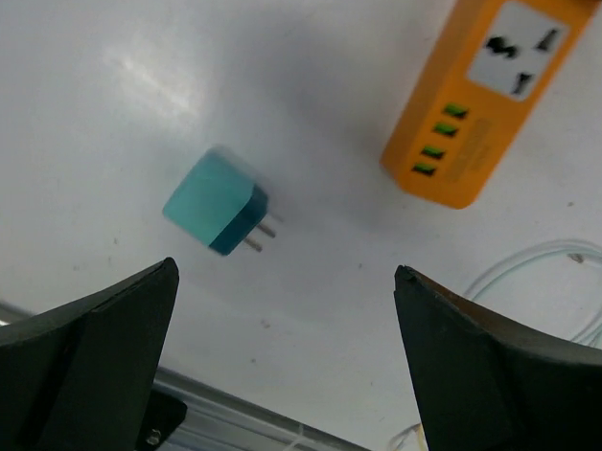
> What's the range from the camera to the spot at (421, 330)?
Looks like 0.116 m.
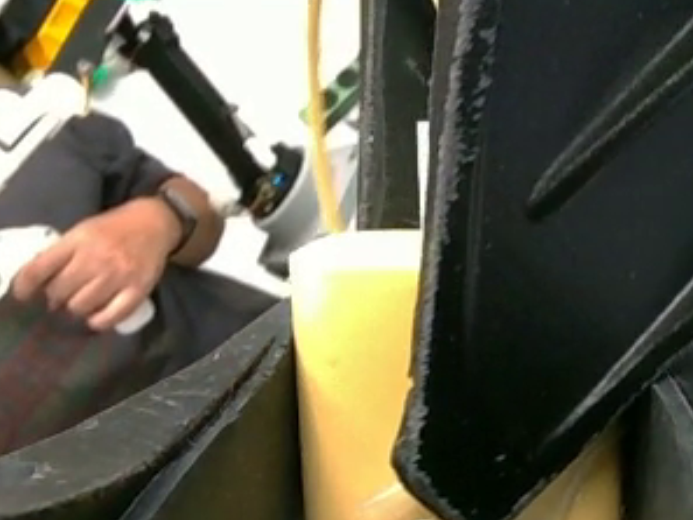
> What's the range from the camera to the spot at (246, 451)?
Looks like 0.102 m.
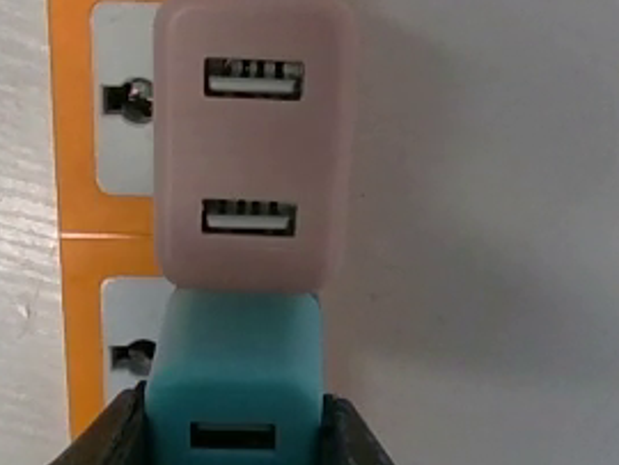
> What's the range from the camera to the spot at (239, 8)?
Looks like 0.112 m.
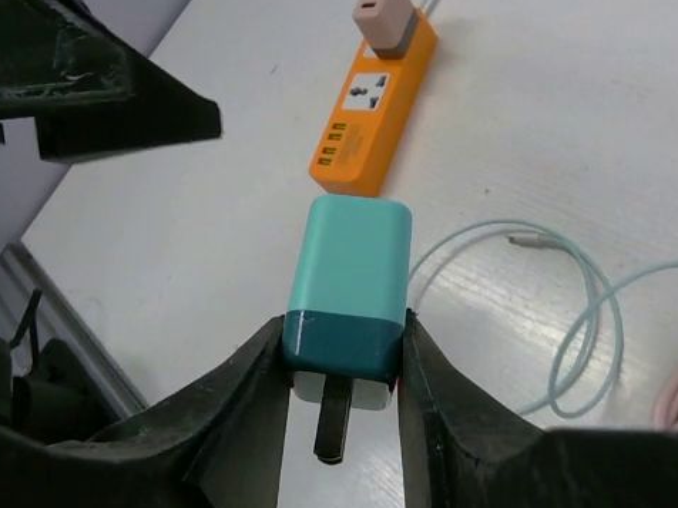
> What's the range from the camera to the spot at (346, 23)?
Looks like 0.527 m.
